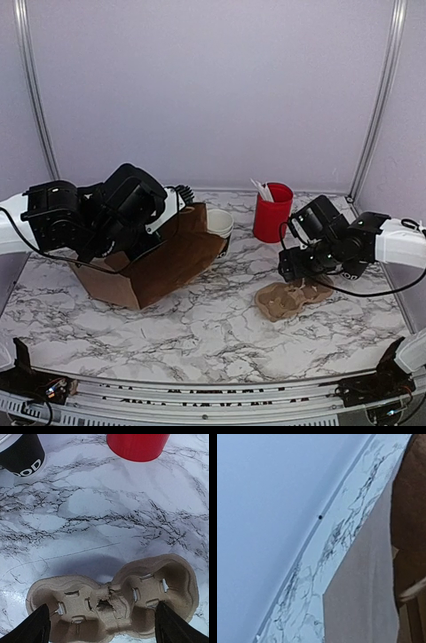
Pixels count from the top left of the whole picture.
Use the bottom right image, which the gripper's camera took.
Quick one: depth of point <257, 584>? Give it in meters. approximately 0.688 m
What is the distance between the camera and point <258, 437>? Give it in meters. approximately 0.538 m
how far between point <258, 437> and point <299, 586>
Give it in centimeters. approximately 31.0 cm
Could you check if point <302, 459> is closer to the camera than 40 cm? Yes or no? no
